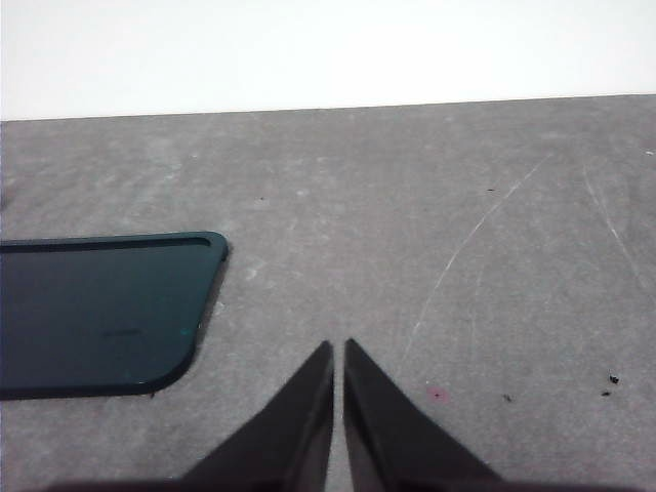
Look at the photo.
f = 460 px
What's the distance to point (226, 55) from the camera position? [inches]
Approx. 25.8 inches.
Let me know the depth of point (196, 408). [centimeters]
Approx. 25.4 centimeters.
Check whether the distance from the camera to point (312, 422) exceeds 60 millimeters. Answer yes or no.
Yes.
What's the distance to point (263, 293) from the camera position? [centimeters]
Approx. 33.5 centimeters.
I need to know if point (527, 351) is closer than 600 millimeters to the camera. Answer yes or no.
Yes.
